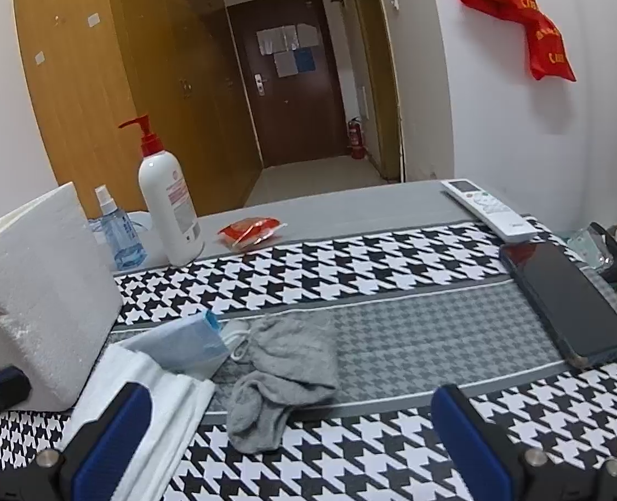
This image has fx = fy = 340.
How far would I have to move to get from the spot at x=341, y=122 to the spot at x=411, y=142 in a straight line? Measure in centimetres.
Looks like 203.9 cm.
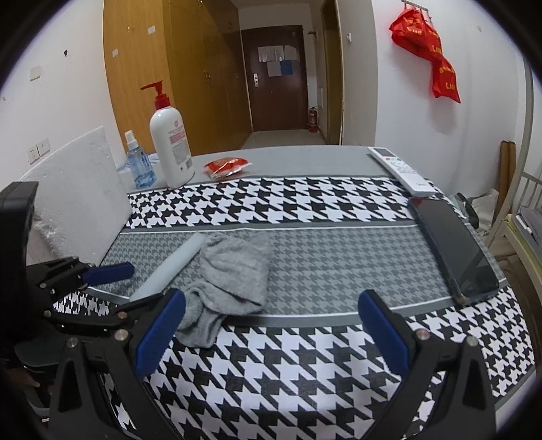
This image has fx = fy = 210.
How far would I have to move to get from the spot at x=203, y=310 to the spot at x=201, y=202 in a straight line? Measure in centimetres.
Looks like 18.7 cm.
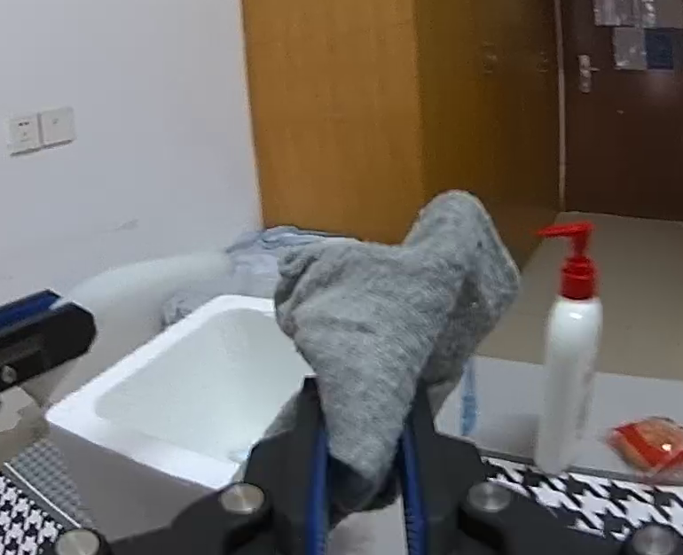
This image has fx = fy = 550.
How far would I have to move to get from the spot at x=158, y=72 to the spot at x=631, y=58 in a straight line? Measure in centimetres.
Looks like 311.2 cm.
